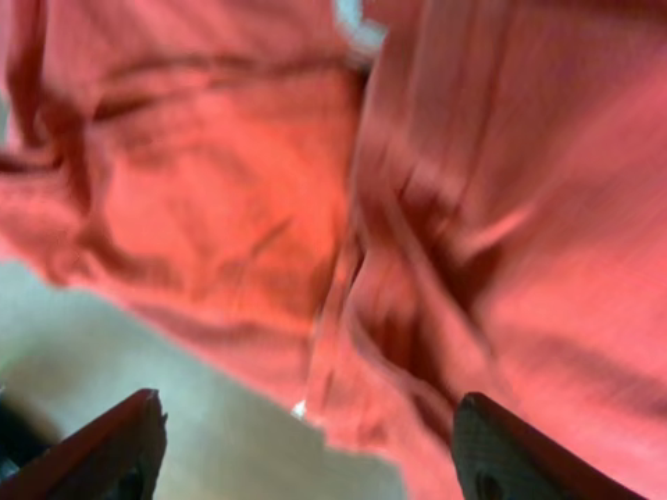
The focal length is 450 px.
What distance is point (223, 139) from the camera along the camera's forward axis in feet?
0.48

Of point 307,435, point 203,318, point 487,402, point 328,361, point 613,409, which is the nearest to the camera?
point 487,402

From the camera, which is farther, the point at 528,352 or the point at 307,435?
the point at 307,435

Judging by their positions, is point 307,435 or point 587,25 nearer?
point 587,25

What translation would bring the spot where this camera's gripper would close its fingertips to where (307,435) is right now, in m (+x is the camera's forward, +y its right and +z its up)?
(0.120, -0.007, -0.054)

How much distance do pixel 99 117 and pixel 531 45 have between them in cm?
14.6

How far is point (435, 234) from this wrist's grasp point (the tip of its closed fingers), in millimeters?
58

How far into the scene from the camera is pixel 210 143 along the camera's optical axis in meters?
0.15

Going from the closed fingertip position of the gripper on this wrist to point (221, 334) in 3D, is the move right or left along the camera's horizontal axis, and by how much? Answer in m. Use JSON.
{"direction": "left", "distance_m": 0.043}

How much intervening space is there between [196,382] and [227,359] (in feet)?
0.17

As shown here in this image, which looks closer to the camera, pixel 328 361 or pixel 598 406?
pixel 598 406

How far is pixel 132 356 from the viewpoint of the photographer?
0.25m

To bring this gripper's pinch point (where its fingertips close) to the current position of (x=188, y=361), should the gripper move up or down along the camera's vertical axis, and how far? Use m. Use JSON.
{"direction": "down", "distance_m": 0.024}

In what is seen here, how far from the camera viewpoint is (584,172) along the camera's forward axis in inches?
4.01

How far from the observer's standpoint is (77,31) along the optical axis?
15.5 centimetres

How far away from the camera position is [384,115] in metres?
0.11

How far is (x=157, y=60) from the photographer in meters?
0.15

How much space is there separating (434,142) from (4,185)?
156 millimetres

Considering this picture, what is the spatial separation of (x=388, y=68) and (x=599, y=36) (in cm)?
4.3

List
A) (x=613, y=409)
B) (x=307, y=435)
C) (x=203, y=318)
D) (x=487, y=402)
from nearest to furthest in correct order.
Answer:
1. (x=487, y=402)
2. (x=613, y=409)
3. (x=203, y=318)
4. (x=307, y=435)

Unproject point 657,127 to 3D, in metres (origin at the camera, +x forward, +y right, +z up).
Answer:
(0.093, 0.065, 0.025)

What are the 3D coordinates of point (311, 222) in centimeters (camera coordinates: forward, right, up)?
(14.6, -0.7, 0.9)

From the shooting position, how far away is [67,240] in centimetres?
19.2

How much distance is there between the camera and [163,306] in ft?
0.66

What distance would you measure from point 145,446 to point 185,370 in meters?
0.16

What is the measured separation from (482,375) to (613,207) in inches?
2.19

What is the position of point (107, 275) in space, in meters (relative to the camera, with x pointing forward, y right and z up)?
(0.196, -0.101, -0.012)
